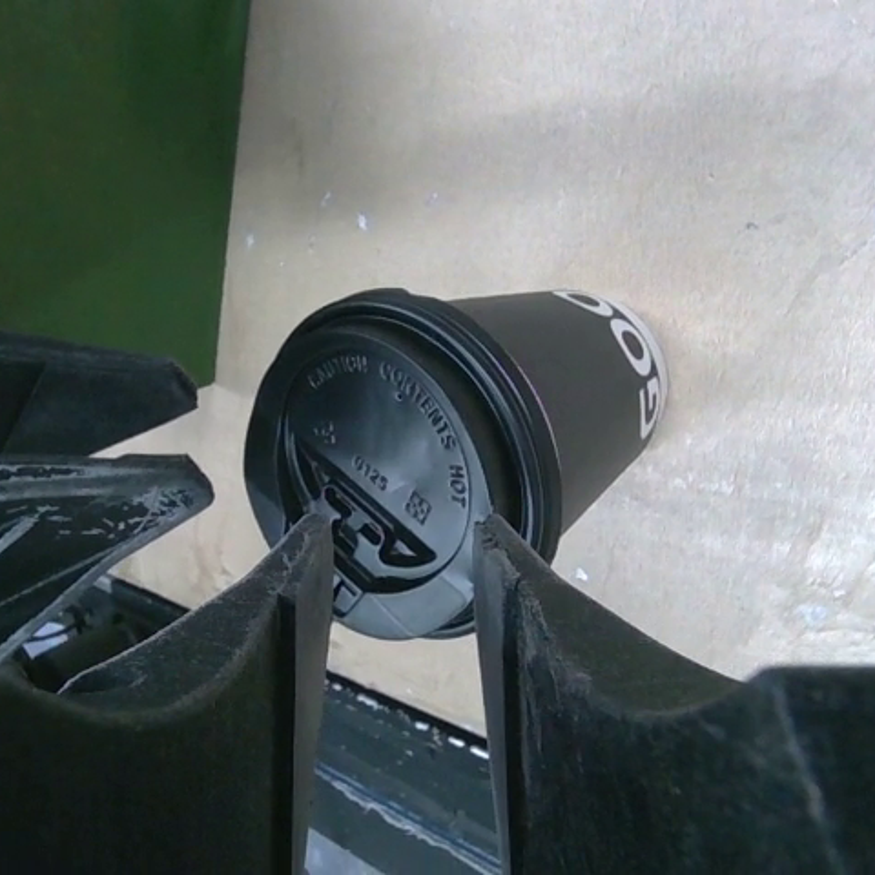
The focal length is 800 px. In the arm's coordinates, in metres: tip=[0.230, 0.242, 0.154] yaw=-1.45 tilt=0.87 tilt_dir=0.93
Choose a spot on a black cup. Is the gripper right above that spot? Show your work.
Black cup: pixel (451, 411)
Going straight down, the gripper lands at: (507, 479)
Gap right in the image ≈ -0.009 m
Gap up in the image ≈ 0.015 m
Image right, in the arm's axes = (cos(yaw), sin(yaw)) = (cos(-1.45), sin(-1.45)) = (0.121, -0.993)
Image up, in the arm's axes = (-sin(yaw), cos(yaw)) = (0.993, 0.121)
Move = gap right * image right + gap up * image up = -0.009 * (0.121, -0.993) + 0.015 * (0.993, 0.121) = (0.014, 0.011) m
Target = tip + move = (0.230, 0.242) + (0.014, 0.011) = (0.244, 0.253) m
Length of the move = sqrt(0.014^2 + 0.011^2) = 0.018 m
Lined up (within 0.02 m)? 0.018 < 0.02, so yes
